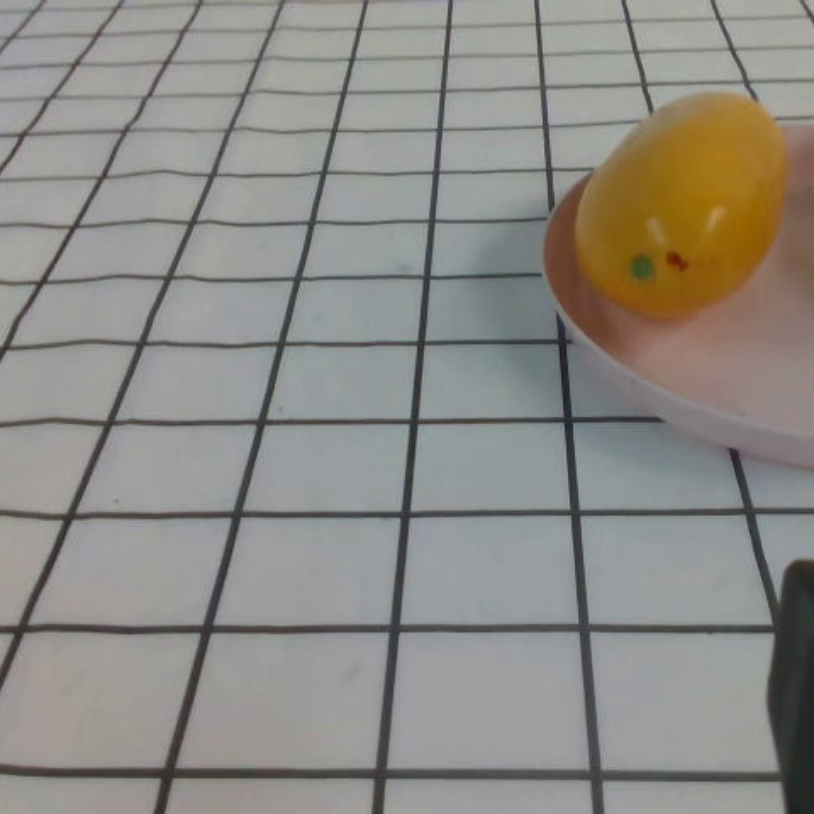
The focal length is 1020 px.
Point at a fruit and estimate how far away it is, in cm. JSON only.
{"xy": [680, 207], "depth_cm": 29.9}
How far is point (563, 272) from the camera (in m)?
0.348
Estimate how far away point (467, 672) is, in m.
0.251
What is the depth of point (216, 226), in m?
0.411
